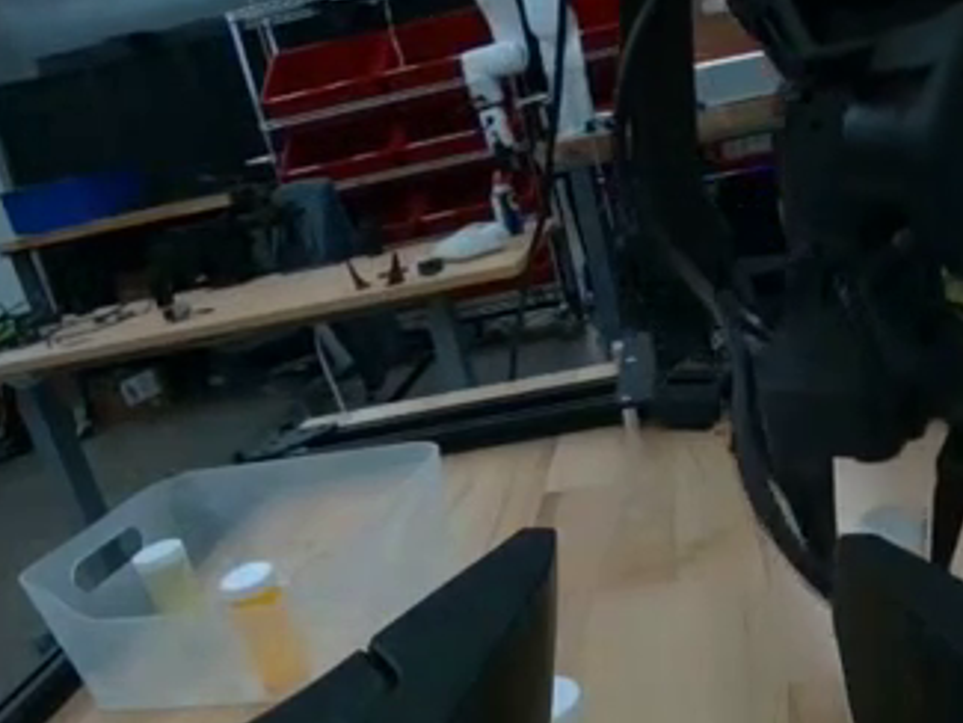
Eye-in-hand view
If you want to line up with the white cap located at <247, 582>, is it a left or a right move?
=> left
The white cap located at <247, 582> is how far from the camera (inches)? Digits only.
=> 18.2
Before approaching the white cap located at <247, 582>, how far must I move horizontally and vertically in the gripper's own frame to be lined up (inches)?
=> left: 7.7 and down: 7.0
